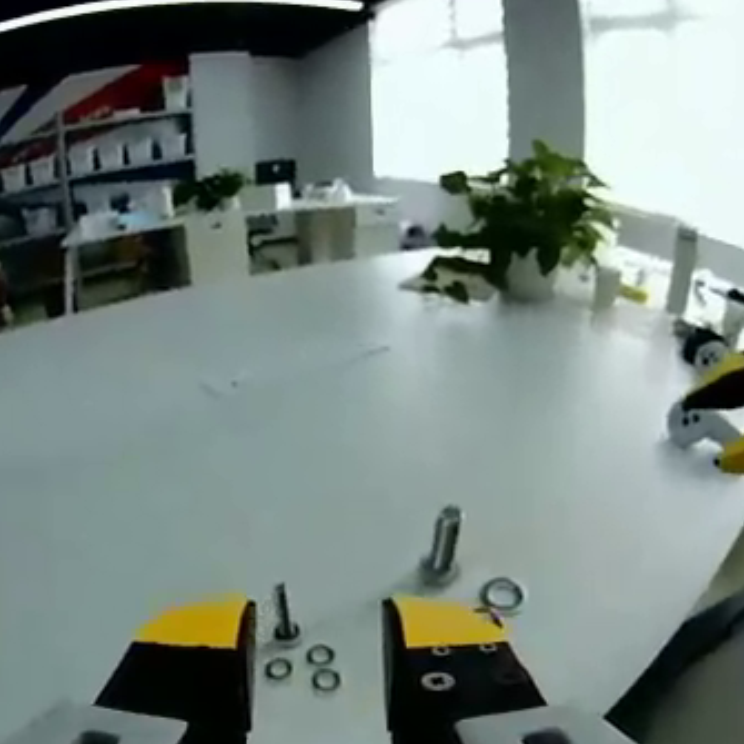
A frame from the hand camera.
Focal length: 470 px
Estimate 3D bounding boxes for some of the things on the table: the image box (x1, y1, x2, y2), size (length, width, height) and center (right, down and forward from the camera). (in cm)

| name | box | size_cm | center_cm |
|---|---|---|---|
| metal bolt | [420, 504, 462, 586] | [2.5, 1.5, 6.6] | [5.6, 13.3, 33.4] |

